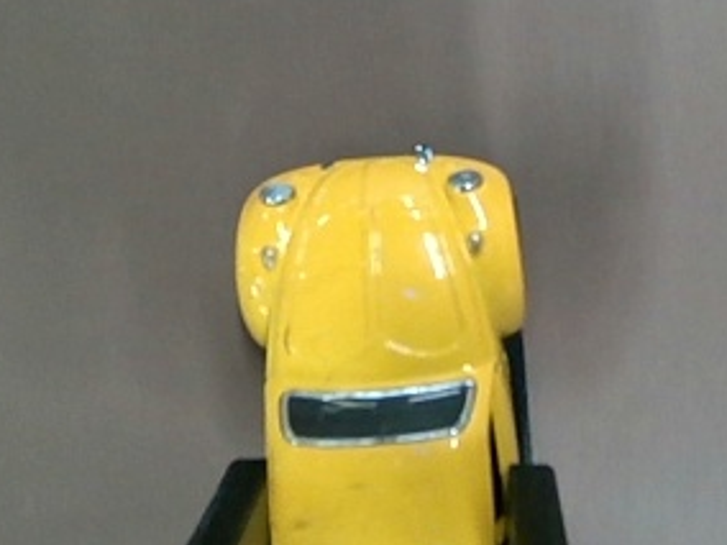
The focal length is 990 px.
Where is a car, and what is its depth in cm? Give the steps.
Pixel: (380, 264)
Edges: (270, 475), (524, 447)
Size in pixels = √((524 − 270)² + (475 − 447)²) = 256 px
Real size ≈ 3.9 cm
Depth = focal length × real size / size in pixels = 990 × 3.9 / 256 = 15.1 cm
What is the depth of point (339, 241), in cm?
15.0
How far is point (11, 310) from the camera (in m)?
0.18
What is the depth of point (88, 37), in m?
0.17
